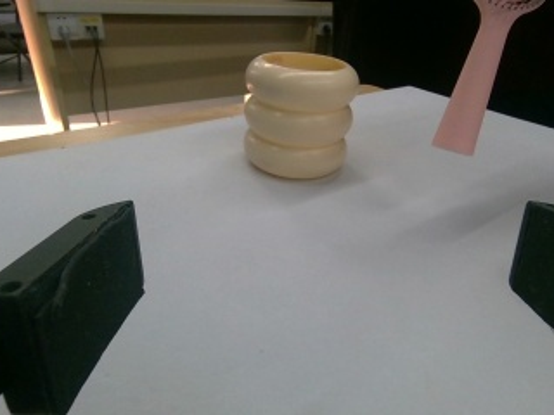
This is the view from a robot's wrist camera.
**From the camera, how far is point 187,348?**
19.3 cm

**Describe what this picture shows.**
Two dark gripper jaws frame a white tabletop holding a cream object made of three stacked rings, with a pink handled item at the upper right.

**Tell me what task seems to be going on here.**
A gripper seems to be approaching items on a white tabletop, perhaps to pick one up.

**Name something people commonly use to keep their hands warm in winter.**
Gloves or mittens

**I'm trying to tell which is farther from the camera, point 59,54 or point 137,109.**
Point 137,109

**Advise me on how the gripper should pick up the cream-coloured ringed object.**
Close the jaws gently around its sides and lift it straight up, keeping it upright.

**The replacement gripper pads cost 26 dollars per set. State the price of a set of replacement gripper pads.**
A set of replacement gripper pads costs 26 dollars.

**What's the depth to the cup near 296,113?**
32.3 cm

